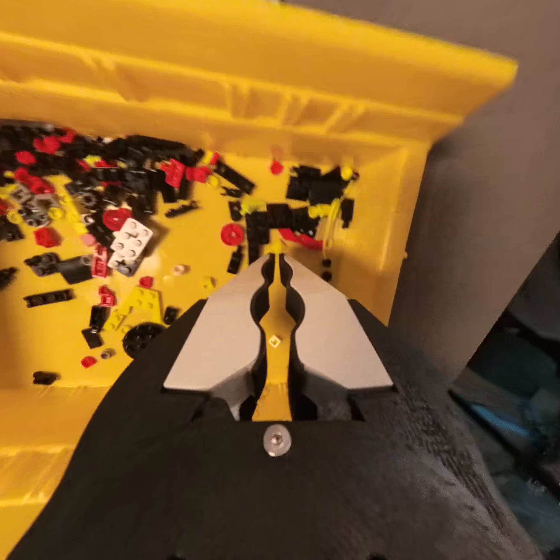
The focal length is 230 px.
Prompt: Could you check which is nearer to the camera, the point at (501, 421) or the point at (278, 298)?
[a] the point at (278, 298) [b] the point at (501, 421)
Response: a

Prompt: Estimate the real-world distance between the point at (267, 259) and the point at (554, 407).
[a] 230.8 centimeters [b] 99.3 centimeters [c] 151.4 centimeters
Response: a

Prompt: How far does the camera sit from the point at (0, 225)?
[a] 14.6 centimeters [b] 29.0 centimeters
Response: a

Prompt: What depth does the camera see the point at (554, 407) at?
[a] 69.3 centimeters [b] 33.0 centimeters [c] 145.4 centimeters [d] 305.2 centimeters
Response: c

